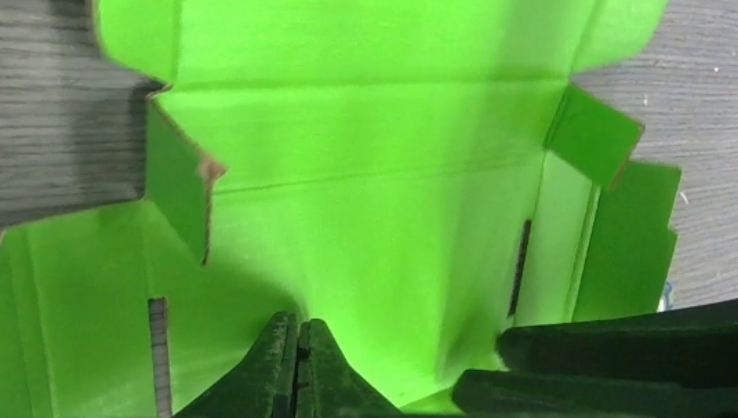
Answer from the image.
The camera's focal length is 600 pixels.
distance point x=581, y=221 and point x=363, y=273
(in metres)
0.091 metres
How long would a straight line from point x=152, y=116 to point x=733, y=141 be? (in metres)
0.253 metres
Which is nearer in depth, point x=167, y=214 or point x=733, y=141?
point x=167, y=214
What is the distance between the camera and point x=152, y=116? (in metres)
0.113 metres
